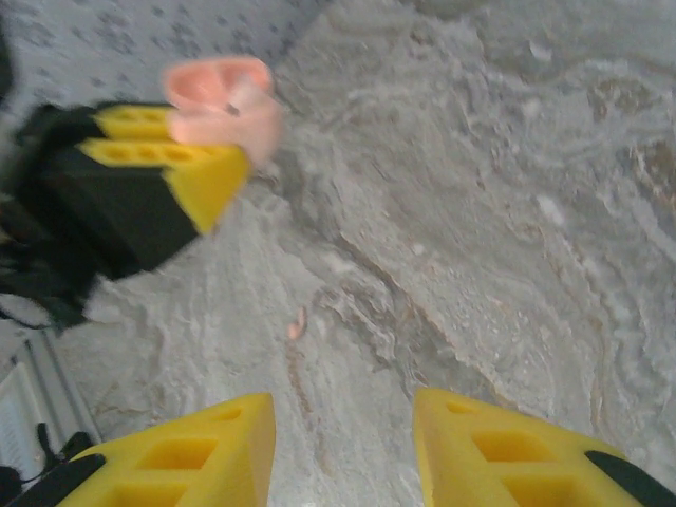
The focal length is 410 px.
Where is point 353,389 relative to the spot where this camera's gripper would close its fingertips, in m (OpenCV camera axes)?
(0.011, 0.080, 0.259)

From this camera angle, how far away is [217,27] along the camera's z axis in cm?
56.8

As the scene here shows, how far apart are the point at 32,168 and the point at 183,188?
5.7 cm

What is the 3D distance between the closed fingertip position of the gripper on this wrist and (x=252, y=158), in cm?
13.5

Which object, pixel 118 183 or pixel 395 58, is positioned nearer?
pixel 118 183

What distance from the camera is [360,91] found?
49.9 cm

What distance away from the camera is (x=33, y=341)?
58.7 centimetres

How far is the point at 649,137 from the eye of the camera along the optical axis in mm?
329

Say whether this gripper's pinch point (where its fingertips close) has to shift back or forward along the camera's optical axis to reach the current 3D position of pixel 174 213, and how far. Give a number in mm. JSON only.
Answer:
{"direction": "forward", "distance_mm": 84}

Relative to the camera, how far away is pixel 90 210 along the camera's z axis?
16.8 centimetres

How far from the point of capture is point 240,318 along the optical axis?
438mm

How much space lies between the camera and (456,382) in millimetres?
318

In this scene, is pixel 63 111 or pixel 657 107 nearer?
pixel 63 111

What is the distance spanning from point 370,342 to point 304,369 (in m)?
0.07

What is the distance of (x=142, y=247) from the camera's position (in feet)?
0.60

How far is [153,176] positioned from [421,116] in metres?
0.34

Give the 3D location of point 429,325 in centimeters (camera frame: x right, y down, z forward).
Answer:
(7.5, 6.0, 34.6)

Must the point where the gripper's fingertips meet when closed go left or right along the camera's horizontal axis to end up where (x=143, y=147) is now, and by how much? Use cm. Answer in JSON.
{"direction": "left", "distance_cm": 8.4}

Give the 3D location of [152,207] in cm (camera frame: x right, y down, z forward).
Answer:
(-7.8, -2.0, 17.3)

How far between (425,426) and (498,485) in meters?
0.03

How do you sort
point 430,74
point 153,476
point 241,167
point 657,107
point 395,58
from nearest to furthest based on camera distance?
1. point 153,476
2. point 241,167
3. point 657,107
4. point 430,74
5. point 395,58

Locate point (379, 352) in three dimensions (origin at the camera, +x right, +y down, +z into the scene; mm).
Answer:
(35, 85, 355)

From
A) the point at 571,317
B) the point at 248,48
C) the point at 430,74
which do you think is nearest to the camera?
the point at 571,317

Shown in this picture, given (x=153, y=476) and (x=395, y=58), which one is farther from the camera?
(x=395, y=58)

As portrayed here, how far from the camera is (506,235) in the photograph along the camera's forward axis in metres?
0.35

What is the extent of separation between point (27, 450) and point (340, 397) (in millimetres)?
424

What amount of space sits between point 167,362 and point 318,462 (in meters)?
0.22
